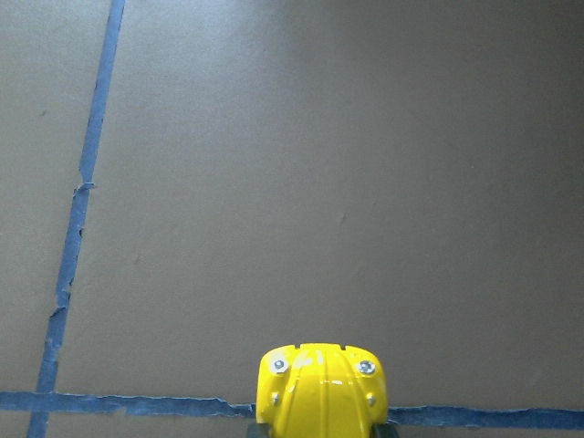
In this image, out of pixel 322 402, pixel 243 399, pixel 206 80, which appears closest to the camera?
pixel 322 402

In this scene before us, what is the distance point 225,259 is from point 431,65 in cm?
18.9

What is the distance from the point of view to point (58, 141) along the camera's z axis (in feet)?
0.93

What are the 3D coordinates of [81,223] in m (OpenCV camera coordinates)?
(-0.130, 0.001, 0.262)

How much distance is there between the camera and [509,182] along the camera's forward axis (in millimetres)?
258

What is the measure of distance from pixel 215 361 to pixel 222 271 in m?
0.05

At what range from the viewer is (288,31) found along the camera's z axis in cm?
30.3

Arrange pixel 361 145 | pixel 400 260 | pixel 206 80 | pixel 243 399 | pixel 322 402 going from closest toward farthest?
pixel 322 402 < pixel 243 399 < pixel 400 260 < pixel 361 145 < pixel 206 80

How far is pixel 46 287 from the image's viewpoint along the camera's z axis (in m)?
0.25

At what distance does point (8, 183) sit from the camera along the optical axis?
0.27 m

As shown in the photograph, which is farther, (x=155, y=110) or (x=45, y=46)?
(x=45, y=46)

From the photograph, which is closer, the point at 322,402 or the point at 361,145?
the point at 322,402

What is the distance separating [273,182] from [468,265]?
0.12 m

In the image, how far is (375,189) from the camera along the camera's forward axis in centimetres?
26.0

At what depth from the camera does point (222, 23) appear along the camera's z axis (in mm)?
308

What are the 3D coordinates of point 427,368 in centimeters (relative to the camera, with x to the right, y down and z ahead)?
(7.2, 7.8, 22.6)

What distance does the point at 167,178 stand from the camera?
26.9 centimetres

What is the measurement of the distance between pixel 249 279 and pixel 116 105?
0.15 m

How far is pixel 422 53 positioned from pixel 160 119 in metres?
0.18

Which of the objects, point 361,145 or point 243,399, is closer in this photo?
point 243,399

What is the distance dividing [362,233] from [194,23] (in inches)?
7.77

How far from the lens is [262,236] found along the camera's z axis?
0.25m

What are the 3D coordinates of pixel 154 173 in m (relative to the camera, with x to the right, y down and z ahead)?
(-0.088, -0.030, 0.271)
